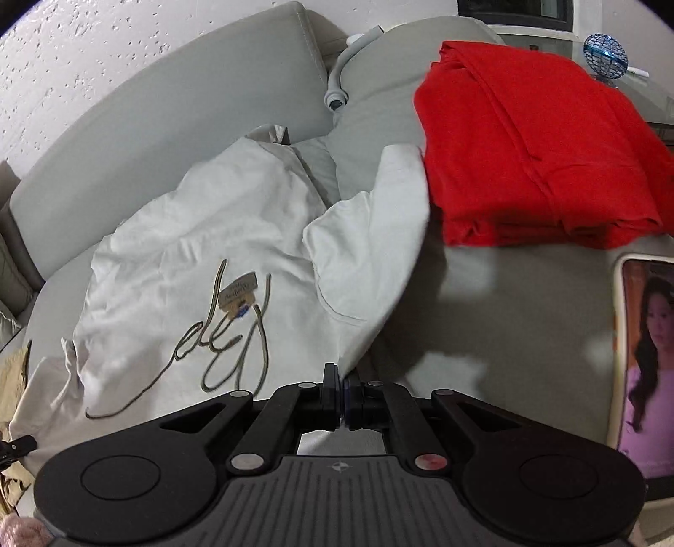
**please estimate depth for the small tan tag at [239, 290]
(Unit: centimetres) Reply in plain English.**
30.5cm, roughly.

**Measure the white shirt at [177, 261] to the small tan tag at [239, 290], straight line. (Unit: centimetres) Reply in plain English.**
Somewhere around 13.8cm.

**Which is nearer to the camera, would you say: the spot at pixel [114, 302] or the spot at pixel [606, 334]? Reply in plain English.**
Pretty sure it's the spot at pixel [606, 334].

